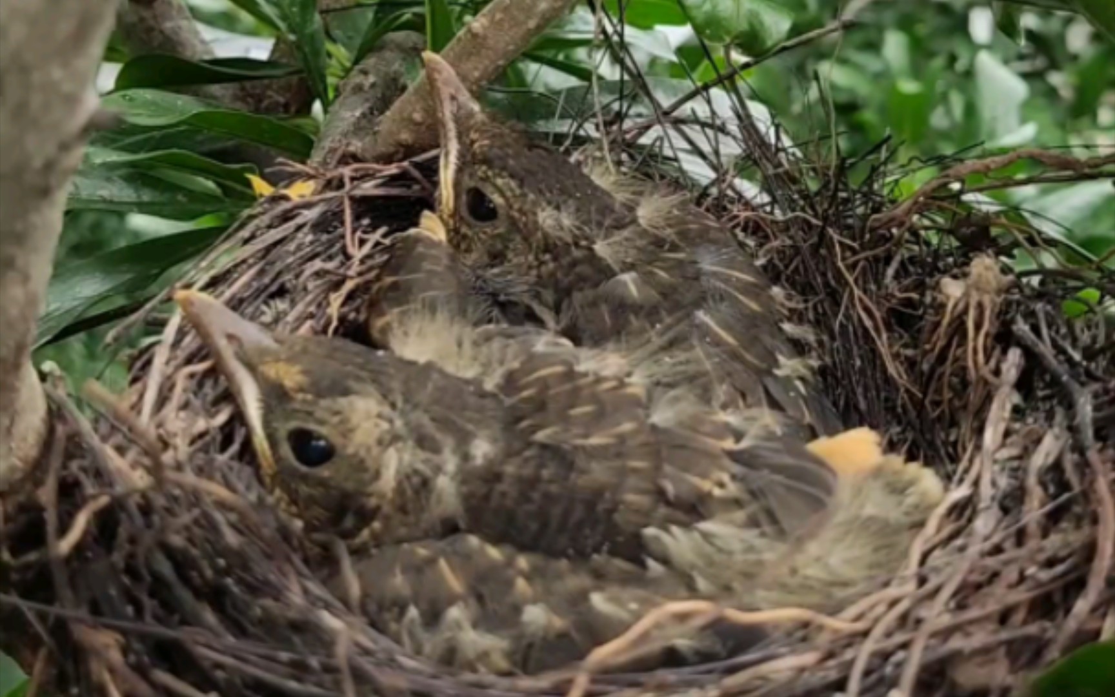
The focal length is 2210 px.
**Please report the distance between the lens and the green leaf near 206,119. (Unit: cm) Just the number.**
43.1

